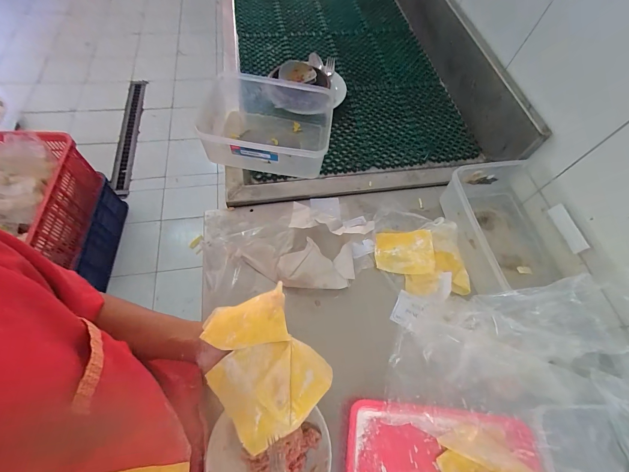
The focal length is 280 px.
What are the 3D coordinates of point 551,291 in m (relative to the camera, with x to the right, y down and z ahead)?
(0.382, 0.089, 0.454)

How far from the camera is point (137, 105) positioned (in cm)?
198.3

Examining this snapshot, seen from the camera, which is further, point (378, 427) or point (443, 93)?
point (443, 93)

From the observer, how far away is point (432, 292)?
1.817ft

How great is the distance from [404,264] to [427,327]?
0.134 m

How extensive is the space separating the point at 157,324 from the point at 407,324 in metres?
0.398

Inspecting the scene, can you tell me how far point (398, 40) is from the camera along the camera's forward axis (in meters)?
0.975

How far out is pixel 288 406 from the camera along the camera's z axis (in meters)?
0.339

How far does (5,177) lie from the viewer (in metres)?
1.141

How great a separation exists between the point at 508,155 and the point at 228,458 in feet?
2.649

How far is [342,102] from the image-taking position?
0.781 metres

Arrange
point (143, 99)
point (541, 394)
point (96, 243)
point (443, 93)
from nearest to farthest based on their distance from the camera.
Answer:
point (541, 394) → point (443, 93) → point (96, 243) → point (143, 99)

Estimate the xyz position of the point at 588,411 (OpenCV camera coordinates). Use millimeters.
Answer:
(416, 267, 428)

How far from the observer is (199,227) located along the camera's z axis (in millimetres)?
1543

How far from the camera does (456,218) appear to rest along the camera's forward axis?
58.3cm

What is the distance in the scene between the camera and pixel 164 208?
60.36 inches

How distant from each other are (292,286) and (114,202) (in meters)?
1.380

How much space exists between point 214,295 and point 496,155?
72.6 centimetres

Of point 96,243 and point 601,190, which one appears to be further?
point 96,243

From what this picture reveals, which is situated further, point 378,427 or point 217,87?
point 217,87

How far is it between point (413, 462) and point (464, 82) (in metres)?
0.924

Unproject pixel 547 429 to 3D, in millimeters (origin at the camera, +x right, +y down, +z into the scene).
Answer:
(339, 281, 409)

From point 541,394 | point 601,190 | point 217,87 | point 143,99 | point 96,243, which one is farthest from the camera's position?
point 143,99
